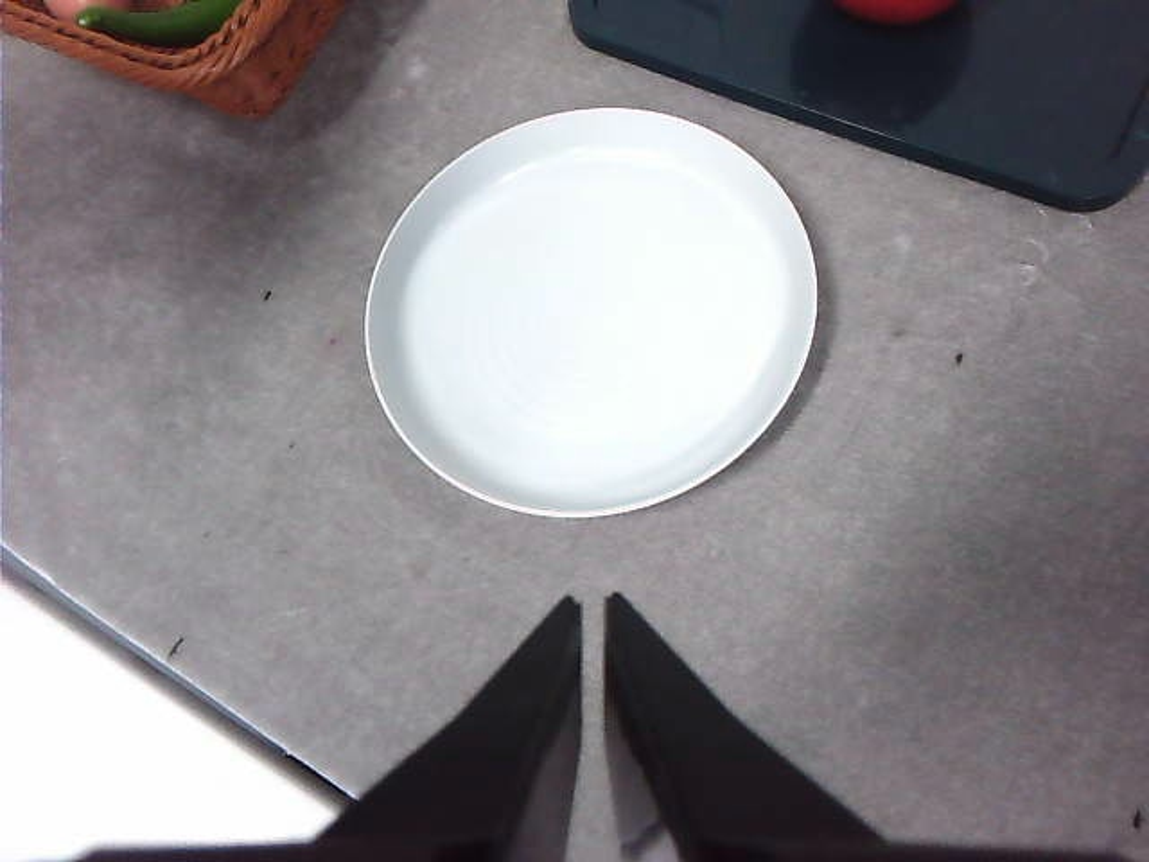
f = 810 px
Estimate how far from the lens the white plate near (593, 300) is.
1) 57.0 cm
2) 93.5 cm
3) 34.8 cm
3
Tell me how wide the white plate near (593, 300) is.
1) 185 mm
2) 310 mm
1
